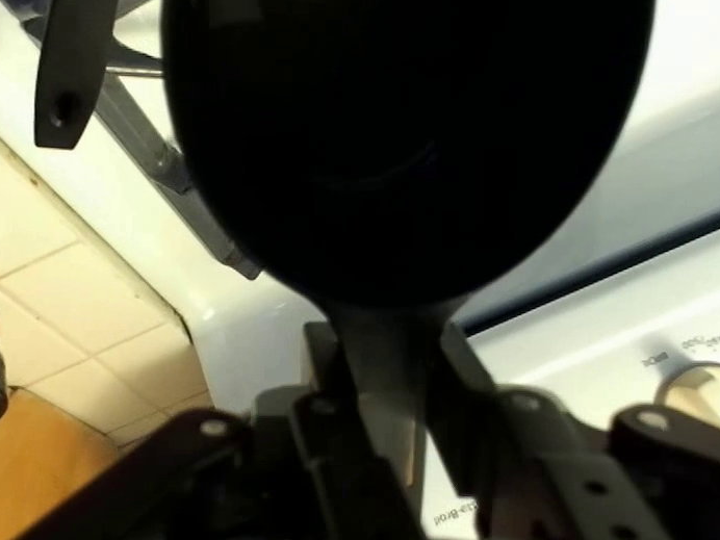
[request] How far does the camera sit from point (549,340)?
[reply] 40.5 centimeters
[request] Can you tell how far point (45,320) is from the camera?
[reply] 45.8 centimeters
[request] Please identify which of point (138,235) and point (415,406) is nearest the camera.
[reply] point (415,406)
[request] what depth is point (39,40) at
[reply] 31.1 centimeters
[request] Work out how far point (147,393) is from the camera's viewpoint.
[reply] 57.4 centimeters
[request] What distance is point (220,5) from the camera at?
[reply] 14.6 centimeters
